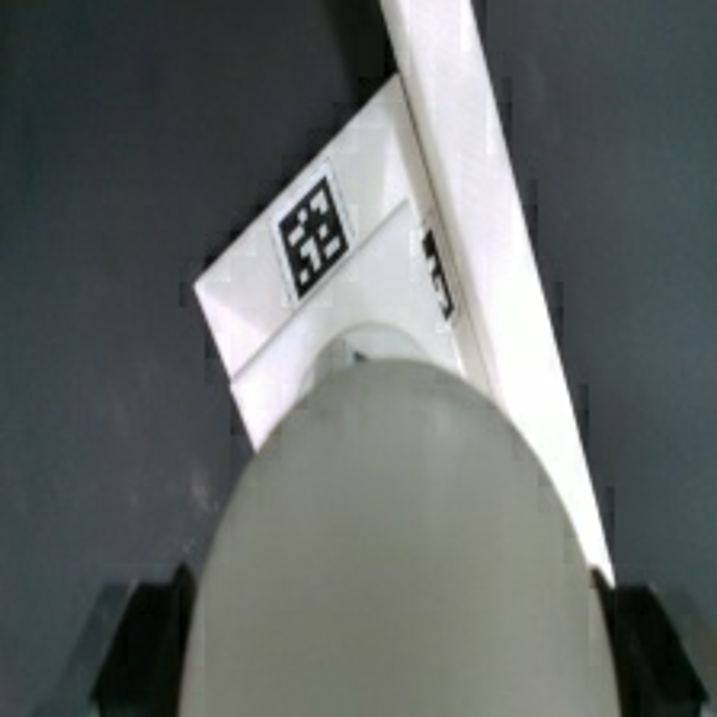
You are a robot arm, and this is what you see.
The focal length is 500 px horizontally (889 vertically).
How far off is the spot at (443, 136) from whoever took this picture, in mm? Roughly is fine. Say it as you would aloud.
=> one hundred sixty-five millimetres
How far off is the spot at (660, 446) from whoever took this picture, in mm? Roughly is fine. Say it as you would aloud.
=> two hundred twenty-four millimetres
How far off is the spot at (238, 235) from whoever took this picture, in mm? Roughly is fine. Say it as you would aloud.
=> one hundred ninety-three millimetres
